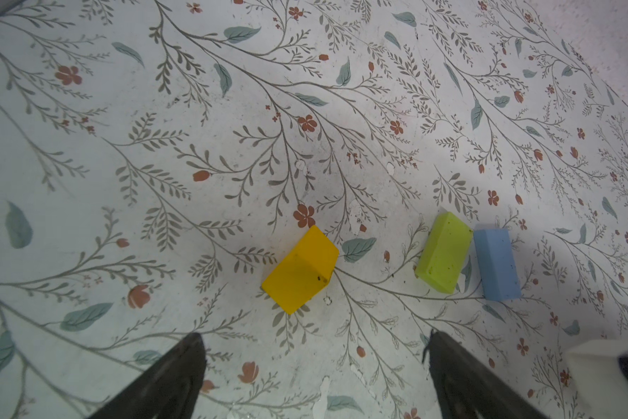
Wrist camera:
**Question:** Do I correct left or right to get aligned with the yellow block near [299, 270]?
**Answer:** left

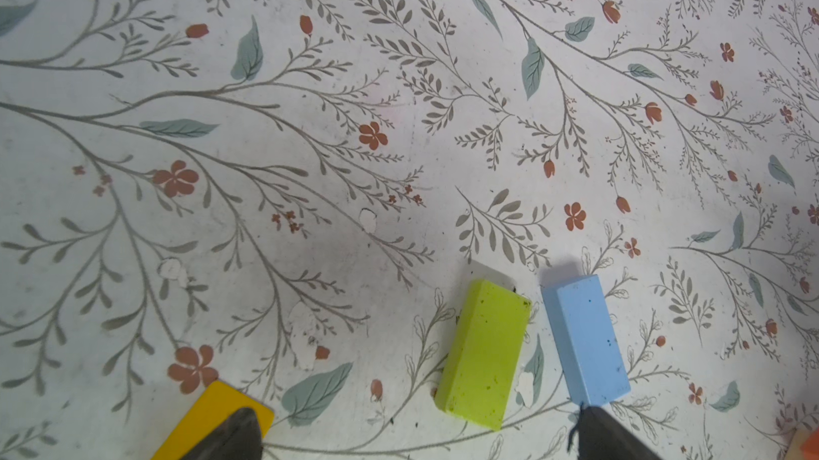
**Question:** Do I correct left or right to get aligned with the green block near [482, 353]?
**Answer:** right

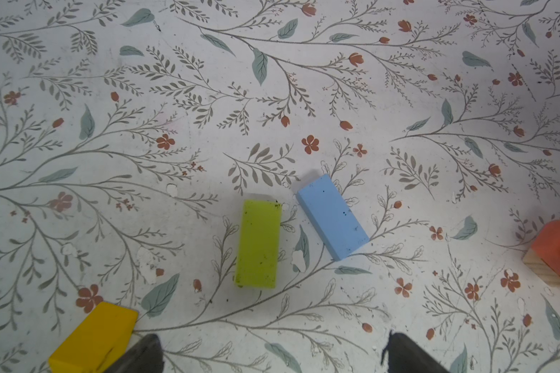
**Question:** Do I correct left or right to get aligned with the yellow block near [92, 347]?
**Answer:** left

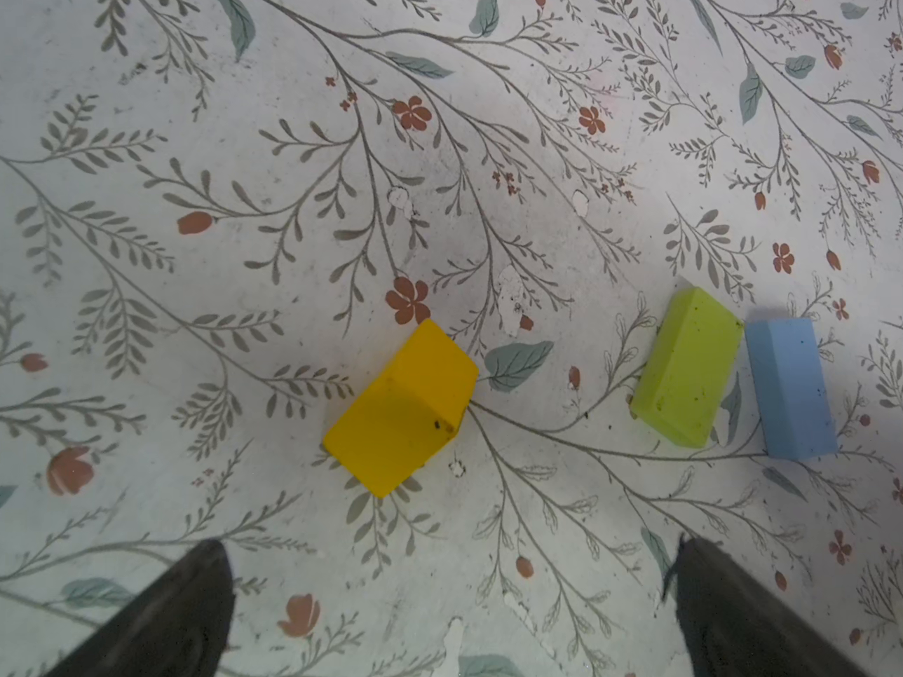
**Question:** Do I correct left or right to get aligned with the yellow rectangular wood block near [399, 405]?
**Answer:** left

